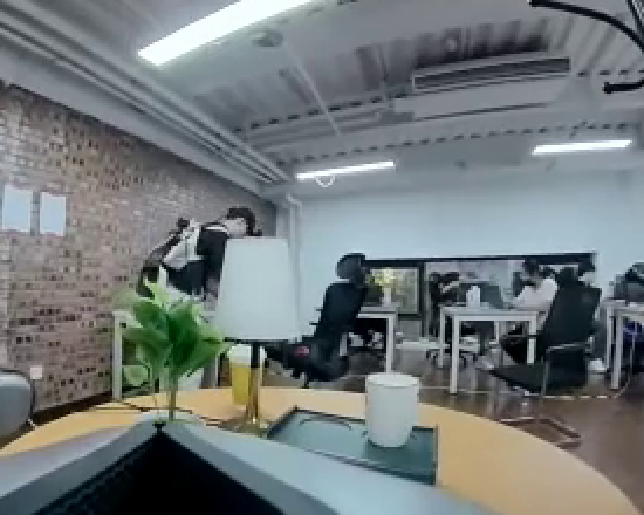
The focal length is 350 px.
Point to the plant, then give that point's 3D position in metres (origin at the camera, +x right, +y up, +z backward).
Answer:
(172, 333), at (-0.182, -0.099, -0.417)

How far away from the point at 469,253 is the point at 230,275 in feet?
16.749

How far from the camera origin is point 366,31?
2313 millimetres

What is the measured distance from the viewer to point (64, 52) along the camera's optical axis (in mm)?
1614

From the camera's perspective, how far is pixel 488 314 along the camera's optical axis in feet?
11.280

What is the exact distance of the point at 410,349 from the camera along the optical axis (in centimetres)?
539.9

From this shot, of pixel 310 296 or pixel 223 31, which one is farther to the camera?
pixel 310 296

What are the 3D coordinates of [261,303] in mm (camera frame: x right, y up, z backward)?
(-95, -74, -576)

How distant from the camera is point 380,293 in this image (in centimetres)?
432.6

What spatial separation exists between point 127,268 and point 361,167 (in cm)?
301.9

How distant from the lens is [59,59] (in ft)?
5.454

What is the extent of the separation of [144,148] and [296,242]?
121.94 inches

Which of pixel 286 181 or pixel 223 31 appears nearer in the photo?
pixel 223 31

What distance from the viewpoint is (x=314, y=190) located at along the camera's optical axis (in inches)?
213.74

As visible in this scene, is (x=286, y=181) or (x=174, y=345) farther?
(x=286, y=181)

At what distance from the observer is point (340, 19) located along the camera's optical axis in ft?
7.686

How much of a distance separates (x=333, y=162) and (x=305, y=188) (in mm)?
563

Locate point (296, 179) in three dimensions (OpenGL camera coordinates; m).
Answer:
(-0.345, 1.157, -5.344)
